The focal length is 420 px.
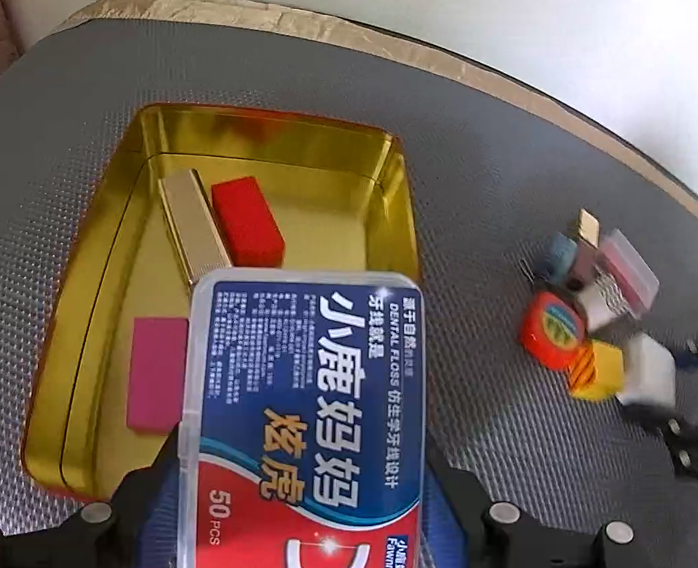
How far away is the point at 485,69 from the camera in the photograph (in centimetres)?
50.0

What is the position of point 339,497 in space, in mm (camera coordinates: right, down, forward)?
(-1, 53, 95)

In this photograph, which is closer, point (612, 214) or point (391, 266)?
point (391, 266)

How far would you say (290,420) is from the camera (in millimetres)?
100

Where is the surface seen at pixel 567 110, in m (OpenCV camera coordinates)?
(0.323, -0.255, 0.509)

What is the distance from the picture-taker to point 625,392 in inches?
10.65

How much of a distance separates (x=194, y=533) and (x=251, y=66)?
42.4 cm

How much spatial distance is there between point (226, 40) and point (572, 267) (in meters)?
0.42

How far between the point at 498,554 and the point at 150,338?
0.703ft

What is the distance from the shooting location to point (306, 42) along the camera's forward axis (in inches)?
16.82

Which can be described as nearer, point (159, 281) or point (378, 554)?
point (378, 554)

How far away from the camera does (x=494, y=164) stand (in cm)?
38.9

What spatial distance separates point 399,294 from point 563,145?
452mm

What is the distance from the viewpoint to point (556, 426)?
27.5 centimetres

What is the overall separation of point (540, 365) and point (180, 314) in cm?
26.4

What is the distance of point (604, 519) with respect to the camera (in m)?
0.25

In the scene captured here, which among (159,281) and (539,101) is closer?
(159,281)

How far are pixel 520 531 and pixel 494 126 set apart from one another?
0.44 metres

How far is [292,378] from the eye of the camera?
0.342ft

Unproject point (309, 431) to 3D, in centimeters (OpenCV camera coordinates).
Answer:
(-1.0, 3.7, 10.0)

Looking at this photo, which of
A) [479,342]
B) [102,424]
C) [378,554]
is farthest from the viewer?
[479,342]

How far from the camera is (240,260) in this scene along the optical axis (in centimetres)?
25.1

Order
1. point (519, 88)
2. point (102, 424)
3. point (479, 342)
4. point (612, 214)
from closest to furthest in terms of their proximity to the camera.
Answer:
point (102, 424) < point (479, 342) < point (612, 214) < point (519, 88)
